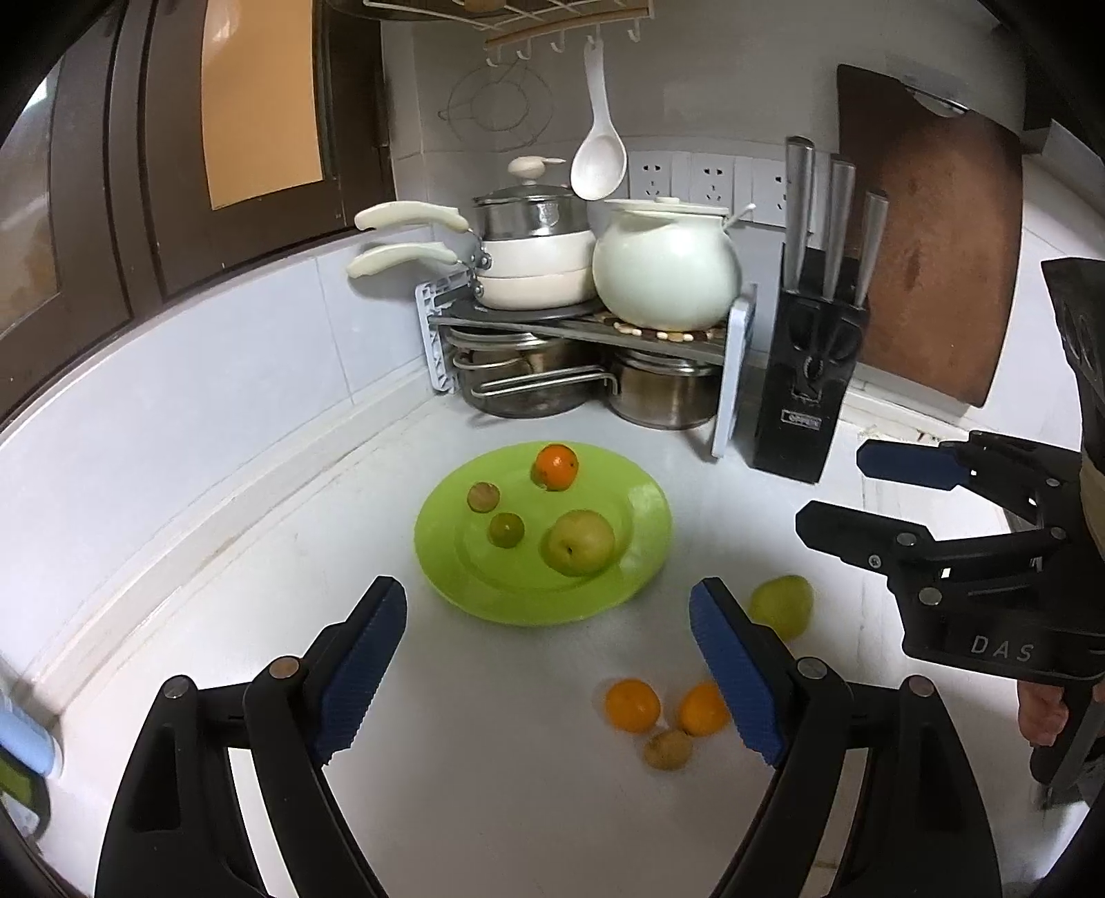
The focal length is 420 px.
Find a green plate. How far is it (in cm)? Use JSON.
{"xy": [496, 584], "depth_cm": 31.7}
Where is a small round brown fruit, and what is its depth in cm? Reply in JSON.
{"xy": [485, 494], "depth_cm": 38.1}
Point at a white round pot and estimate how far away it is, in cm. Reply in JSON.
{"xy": [665, 266], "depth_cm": 33.8}
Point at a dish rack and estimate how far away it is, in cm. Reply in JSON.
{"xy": [443, 300], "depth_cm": 52.7}
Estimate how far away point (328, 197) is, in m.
0.42
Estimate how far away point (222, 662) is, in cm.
25.4
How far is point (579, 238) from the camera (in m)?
0.44
